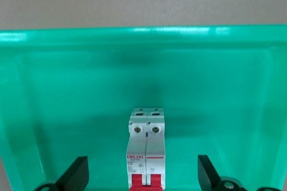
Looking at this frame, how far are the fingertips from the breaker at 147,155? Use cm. around 0.5 centimetres
